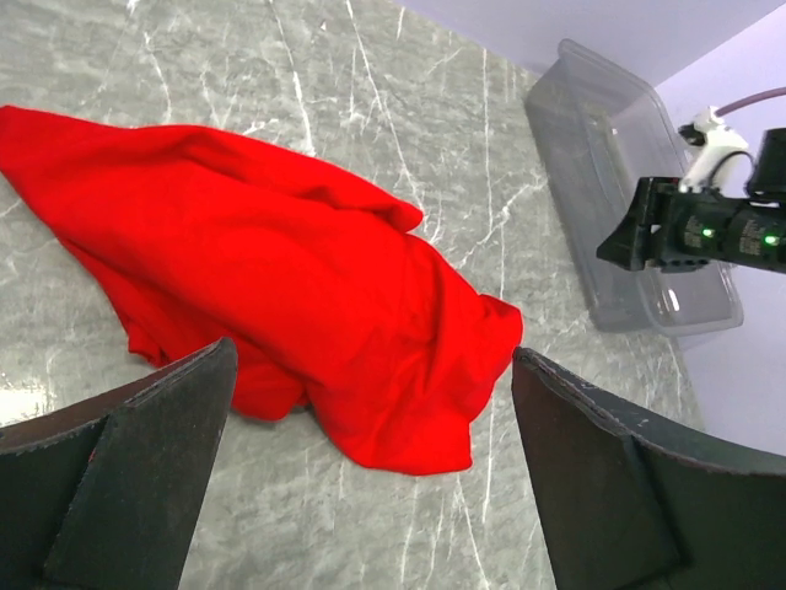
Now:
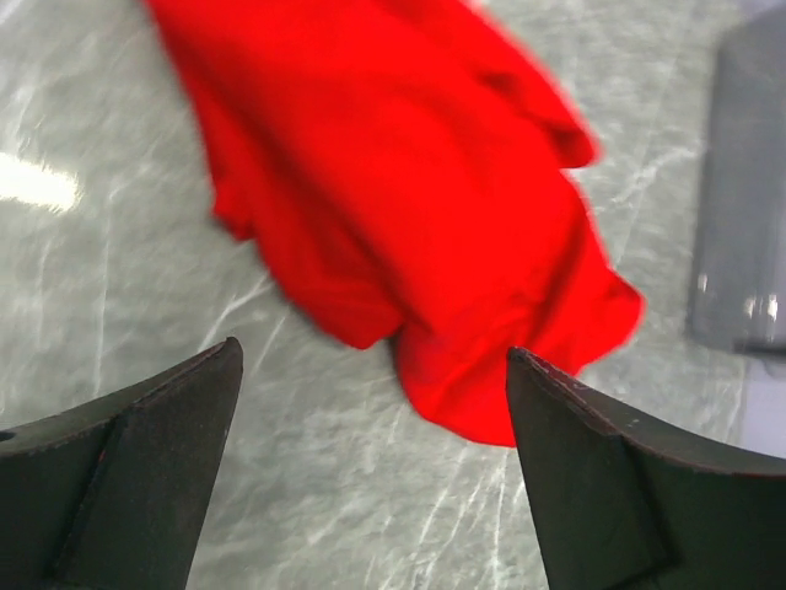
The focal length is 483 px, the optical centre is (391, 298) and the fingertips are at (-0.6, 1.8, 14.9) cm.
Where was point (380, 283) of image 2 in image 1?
[274, 362]
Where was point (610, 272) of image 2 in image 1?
[481, 297]
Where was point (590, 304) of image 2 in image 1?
[472, 328]
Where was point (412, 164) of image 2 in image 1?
[268, 269]
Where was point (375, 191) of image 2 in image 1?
[244, 297]
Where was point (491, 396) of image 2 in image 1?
[421, 430]
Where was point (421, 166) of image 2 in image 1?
[276, 268]
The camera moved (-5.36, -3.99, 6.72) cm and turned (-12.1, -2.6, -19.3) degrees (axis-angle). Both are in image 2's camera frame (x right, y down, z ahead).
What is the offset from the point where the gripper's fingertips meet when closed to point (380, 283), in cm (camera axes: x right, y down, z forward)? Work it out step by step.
Same point in image 1: (274, 362)
Lens distortion: small
Without the rotation = (274, 362) rotated by (12.1, 2.6, 19.3) degrees = (299, 223)
Shift in x = 299 - 380 = -81 px
Pixels from centre = 299 - 391 = -92 px
Depth = (focal length × move right - pixels from centre × move ahead) / shift = (483 × (-5.36) - (-92) × 6.72) / (-81) = (-2588.88 - (-618.24)) / (-81) = -1970.64 / (-81) = 24.3 cm
Right of the camera = (x - centre x) × depth / focal length = (380 - 391) × 24.3 / 483 = -0.6 cm
Down from the camera = (y - centre y) × depth / focal length = (283 - 298) × 24.3 / 483 = -0.8 cm
From the fingertips = (right, down, depth) - fingertips = (-0.6, -0.8, 24.3) - (-0.6, 1.8, 14.9) = (0.0, -2.6, 9.4) cm
Is that point where the fingertips would close? no
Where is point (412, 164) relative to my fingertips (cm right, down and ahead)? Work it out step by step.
Same point in image 1: (268, 269)
Lens distortion: small
Without the rotation = (268, 269) rotated by (12.1, 2.6, 19.3) degrees = (320, 129)
Shift in x = 320 - 412 = -92 px
Pixels from centre = 320 - 391 = -71 px
Depth = (focal length × move right - pixels from centre × move ahead) / shift = (483 × (-5.36) - (-71) × 6.72) / (-92) = (-2588.88 - (-477.12)) / (-92) = -2111.76 / (-92) = 23.0 cm
Right of the camera = (x - centre x) × depth / focal length = (412 - 391) × 23.0 / 483 = 1.0 cm
Down from the camera = (y - centre y) × depth / focal length = (164 - 298) × 23.0 / 483 = -6.4 cm
From the fingertips = (right, down, depth) - fingertips = (1.0, -6.4, 23.0) - (-0.6, 1.8, 14.9) = (1.6, -8.2, 8.1) cm
Is that point where the fingertips would close? no
